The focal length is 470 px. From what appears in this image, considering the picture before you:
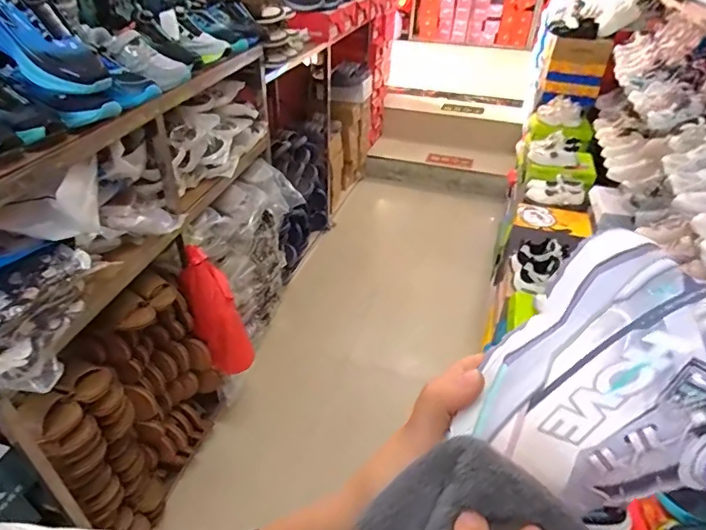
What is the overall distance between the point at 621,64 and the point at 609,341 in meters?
2.200

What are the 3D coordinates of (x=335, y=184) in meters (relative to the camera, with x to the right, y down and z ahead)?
(-0.109, -0.479, 2.767)

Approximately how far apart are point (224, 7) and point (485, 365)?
154.7 centimetres

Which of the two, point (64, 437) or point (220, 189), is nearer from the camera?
point (64, 437)

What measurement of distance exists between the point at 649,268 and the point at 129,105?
3.143 ft

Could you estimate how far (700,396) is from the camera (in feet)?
0.708

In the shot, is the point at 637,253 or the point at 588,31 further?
the point at 588,31

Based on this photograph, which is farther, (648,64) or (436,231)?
(436,231)

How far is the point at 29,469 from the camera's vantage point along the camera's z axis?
0.939m

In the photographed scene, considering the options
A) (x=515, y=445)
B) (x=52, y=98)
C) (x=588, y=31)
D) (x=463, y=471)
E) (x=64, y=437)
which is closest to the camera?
(x=463, y=471)

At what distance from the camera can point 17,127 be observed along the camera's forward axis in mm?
765

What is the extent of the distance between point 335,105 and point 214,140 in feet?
4.691

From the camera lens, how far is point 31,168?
768mm

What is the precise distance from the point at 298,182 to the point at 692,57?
5.239 ft

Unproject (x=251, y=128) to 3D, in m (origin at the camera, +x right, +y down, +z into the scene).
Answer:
(-0.335, -0.448, 1.520)

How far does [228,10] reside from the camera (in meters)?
1.445

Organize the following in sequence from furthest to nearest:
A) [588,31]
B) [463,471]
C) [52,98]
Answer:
[588,31], [52,98], [463,471]

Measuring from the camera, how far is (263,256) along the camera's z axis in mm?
1833

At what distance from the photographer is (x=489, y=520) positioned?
0.651 feet

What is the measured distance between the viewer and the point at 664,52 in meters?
1.818

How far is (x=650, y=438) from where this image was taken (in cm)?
22.1

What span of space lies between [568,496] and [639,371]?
0.069 m

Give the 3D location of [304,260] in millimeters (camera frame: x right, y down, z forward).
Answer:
(-264, -24, 2463)
